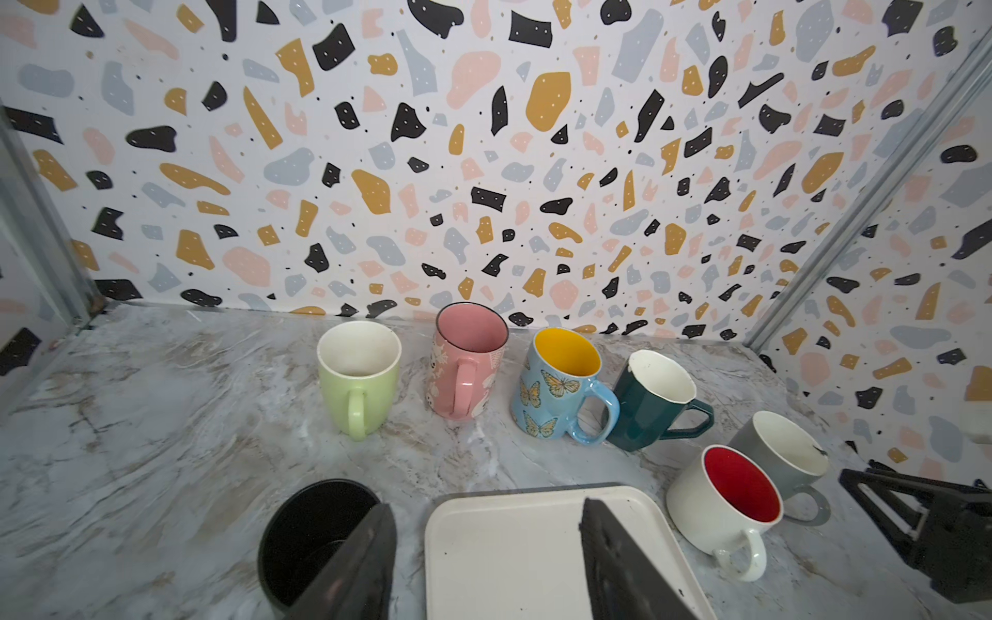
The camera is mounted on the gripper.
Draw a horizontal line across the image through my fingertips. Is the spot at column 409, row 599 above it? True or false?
False.
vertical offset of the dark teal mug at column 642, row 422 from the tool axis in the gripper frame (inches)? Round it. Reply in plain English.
It's 8 inches down.
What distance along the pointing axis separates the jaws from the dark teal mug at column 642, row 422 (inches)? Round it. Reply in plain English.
About 11 inches.
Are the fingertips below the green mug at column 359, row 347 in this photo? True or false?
True.
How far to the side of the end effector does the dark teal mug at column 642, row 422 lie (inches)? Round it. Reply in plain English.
That's 8 inches to the right.
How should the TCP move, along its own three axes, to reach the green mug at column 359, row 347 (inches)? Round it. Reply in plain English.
Go 6 inches to the left, 4 inches down and 11 inches forward.
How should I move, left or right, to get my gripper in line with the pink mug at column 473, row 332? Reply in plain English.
It's left for the pink mug at column 473, row 332.
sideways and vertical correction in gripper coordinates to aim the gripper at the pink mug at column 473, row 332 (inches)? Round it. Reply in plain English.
To line the gripper up with the pink mug at column 473, row 332 in its own frame, it should move 1 inch to the left and 5 inches down.
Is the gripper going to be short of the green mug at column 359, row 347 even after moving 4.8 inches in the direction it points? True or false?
True.
